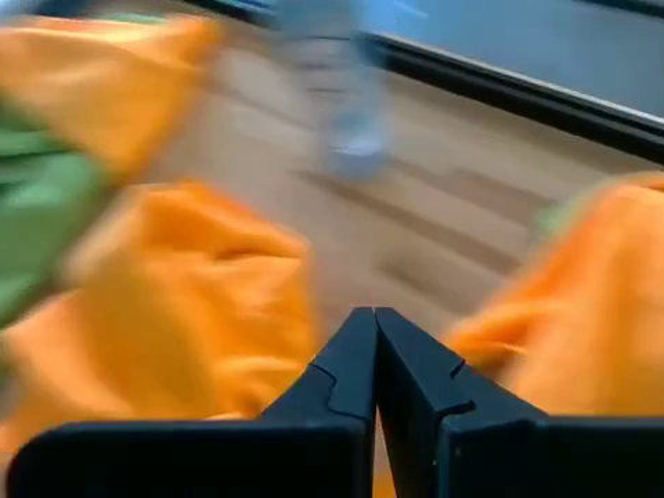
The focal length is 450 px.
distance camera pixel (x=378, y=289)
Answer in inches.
Approximately 13 in
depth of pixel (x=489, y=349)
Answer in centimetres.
Approximately 28 cm
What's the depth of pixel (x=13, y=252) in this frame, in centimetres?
Approximately 40 cm
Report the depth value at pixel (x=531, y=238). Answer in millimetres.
Approximately 335 mm
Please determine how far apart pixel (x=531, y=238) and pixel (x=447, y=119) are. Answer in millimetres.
Approximately 132 mm
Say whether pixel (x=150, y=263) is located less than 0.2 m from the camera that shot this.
No
